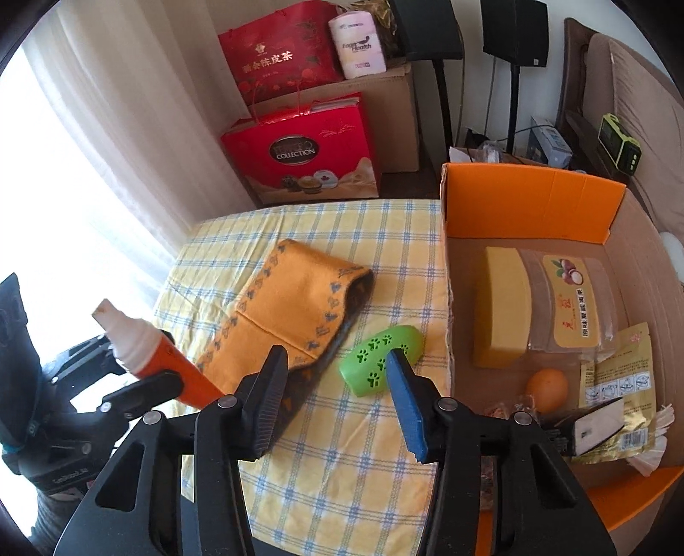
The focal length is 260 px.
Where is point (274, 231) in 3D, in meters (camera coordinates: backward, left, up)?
(-0.348, 0.083, 0.072)

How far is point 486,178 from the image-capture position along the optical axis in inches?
7.76

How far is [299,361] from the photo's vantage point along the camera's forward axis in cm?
23.3

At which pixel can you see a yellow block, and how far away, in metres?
(500,308), 0.153 metres

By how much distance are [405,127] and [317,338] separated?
50.4 centimetres

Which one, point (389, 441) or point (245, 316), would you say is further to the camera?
point (245, 316)

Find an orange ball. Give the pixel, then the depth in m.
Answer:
(547, 385), 0.137 m

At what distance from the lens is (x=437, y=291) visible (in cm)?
24.3

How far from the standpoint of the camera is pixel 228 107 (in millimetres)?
490

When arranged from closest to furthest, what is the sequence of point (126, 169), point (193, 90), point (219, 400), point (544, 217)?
point (219, 400), point (544, 217), point (126, 169), point (193, 90)

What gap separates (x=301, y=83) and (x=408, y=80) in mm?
222

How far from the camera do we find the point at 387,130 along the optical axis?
1.678 feet

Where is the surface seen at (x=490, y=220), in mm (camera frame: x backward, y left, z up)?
(-232, -160, 65)

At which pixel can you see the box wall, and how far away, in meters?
(527, 202), 0.202 meters

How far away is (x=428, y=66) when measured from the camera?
544mm

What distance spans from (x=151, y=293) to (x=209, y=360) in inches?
13.62

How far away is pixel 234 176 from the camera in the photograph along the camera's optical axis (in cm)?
48.8

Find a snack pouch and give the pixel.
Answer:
[569, 300]

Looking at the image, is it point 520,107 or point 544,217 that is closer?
point 544,217

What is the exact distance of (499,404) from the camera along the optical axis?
159 millimetres

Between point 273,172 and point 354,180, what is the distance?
0.192 meters
